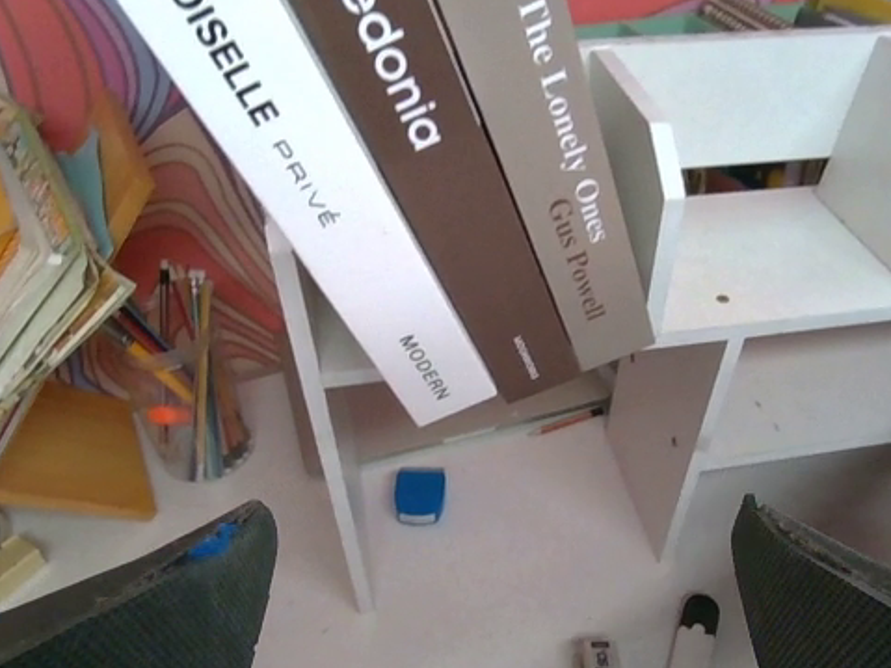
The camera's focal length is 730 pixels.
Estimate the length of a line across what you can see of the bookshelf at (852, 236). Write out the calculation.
Actual span ≈ 28.4 cm
Opposite edges: (844, 29), (861, 446)
Span in pixels = √((861 − 844)² + (446 − 29)²) = 417 px
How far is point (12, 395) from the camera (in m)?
0.44
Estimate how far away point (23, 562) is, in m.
0.57
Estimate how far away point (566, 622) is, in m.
0.57
